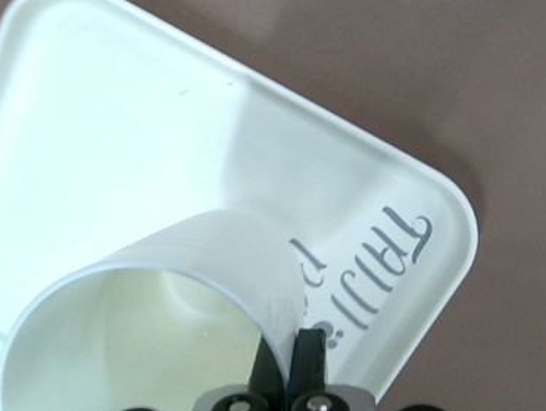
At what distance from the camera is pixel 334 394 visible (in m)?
0.13

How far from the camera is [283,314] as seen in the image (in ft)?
0.53

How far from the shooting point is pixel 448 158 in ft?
0.78

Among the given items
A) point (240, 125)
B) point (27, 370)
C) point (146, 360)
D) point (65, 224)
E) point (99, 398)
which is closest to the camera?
point (27, 370)

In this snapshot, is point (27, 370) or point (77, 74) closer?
point (27, 370)

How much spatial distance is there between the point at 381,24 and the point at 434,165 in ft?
0.21

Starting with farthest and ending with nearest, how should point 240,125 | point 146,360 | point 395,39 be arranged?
point 240,125
point 395,39
point 146,360

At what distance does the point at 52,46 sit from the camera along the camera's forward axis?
0.25m

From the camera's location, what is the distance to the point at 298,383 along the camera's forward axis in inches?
5.27

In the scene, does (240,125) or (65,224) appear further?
(65,224)

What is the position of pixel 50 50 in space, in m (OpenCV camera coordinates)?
(-0.095, -0.067, 0.249)

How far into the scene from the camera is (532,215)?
0.24 metres

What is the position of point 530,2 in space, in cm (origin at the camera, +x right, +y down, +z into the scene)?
(10.2, -8.0, 21.0)

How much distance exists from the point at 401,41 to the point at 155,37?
0.10m

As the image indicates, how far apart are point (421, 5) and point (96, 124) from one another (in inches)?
5.88

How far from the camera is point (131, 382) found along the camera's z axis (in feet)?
0.63

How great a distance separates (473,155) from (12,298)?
232 mm

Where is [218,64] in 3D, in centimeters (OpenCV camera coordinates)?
(-2.3, -6.0, 23.8)

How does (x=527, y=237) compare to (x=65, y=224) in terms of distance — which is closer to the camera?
(x=527, y=237)

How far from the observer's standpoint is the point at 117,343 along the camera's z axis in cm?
19.2

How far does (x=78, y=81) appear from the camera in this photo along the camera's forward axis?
25.2 cm

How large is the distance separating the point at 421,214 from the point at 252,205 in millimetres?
75

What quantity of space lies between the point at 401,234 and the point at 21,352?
0.16 metres
